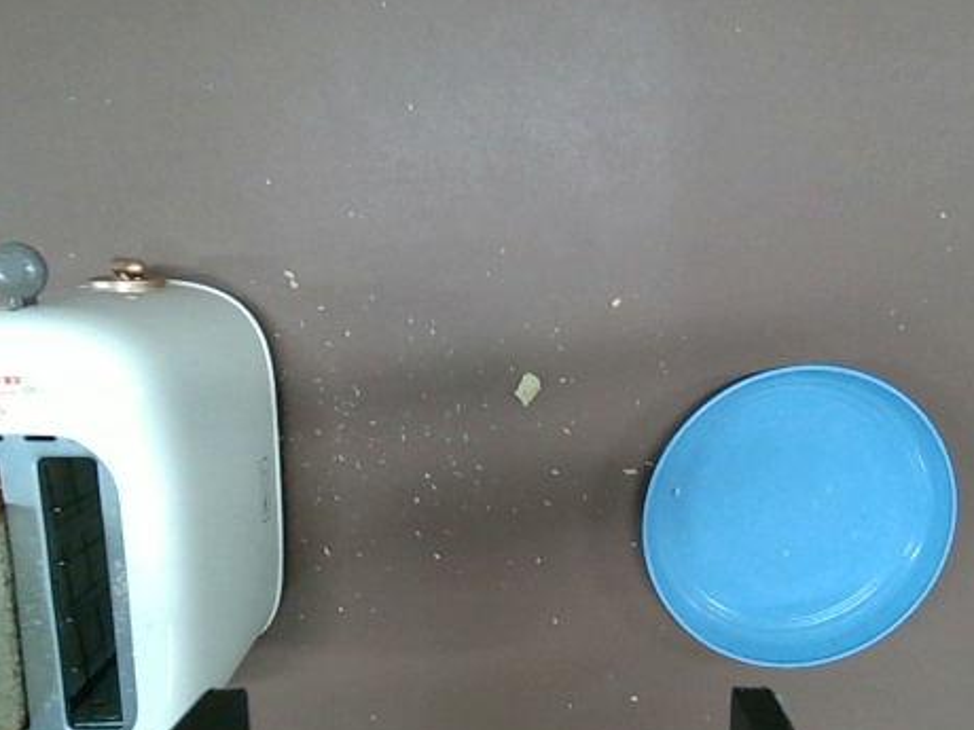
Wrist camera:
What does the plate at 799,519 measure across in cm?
19.7
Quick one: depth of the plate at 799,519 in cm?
52.6
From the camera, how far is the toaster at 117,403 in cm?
34.0
